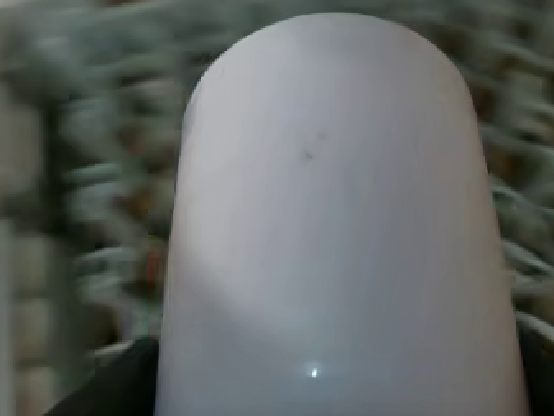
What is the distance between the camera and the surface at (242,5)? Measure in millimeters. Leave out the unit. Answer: 387
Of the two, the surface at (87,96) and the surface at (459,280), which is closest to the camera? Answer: surface at (459,280)
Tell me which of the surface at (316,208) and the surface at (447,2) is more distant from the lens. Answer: surface at (447,2)
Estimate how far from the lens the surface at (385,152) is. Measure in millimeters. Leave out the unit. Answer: 95
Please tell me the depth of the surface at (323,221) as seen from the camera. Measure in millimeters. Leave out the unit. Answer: 89
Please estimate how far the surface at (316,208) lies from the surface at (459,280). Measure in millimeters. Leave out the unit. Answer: 28
